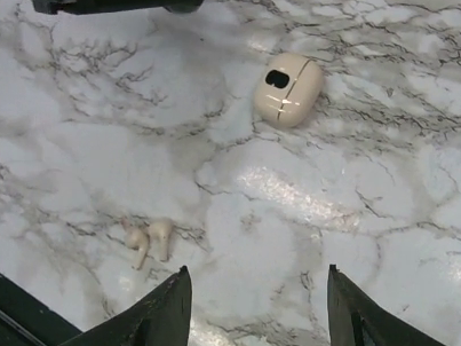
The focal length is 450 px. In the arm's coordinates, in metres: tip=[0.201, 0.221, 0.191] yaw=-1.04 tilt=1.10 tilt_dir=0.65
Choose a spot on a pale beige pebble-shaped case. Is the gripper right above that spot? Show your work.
Pale beige pebble-shaped case: at (289, 86)
Where the gripper would land: (328, 306)
Gap right in the image: about -0.018 m
Gap up in the image: about 0.155 m
Image right, in the arm's axes = (cos(yaw), sin(yaw)) = (cos(-1.04), sin(-1.04)) = (0.506, -0.862)
Image up, in the arm's axes = (-sin(yaw), cos(yaw)) = (0.862, 0.506)
Move = gap right * image right + gap up * image up = -0.018 * (0.506, -0.862) + 0.155 * (0.862, 0.506) = (0.125, 0.094) m
Target = tip + move = (0.201, 0.221) + (0.125, 0.094) = (0.326, 0.315) m
Length of the move = sqrt(0.125^2 + 0.094^2) = 0.156 m
Lined up (within 0.02 m)? 0.156 >= 0.02, so no
